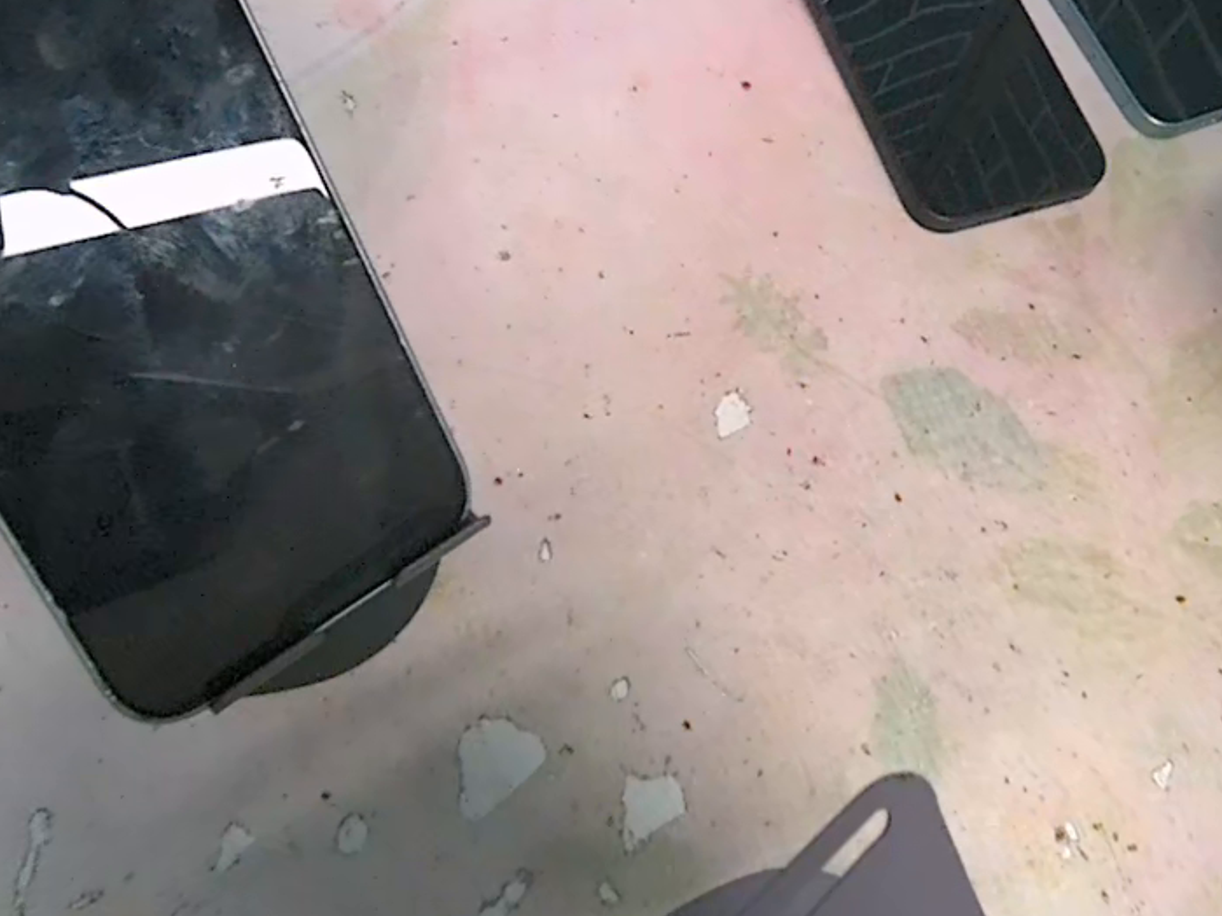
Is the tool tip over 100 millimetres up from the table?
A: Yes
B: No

A

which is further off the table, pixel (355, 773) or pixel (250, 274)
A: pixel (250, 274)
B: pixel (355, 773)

A

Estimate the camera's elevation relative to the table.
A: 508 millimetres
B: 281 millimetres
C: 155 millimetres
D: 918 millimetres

B

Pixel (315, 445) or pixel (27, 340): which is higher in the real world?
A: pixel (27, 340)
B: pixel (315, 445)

A

